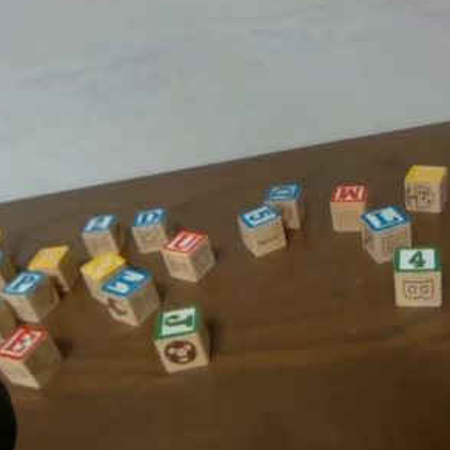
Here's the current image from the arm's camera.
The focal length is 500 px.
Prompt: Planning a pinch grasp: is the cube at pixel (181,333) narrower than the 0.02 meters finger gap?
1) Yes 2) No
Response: 2)

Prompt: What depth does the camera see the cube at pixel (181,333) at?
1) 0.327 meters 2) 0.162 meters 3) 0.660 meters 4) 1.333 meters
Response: 1)

